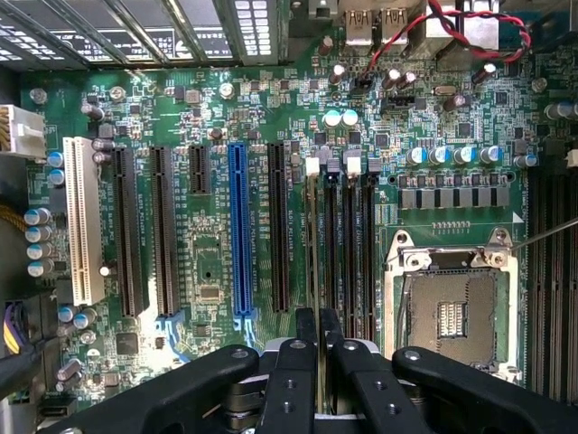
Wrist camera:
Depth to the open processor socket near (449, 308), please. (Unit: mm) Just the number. 200
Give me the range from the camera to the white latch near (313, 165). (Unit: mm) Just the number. 177
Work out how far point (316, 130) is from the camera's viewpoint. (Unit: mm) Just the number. 194
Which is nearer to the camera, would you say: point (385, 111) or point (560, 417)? point (560, 417)
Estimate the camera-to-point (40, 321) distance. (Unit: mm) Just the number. 181
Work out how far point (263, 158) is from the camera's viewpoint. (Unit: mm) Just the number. 195
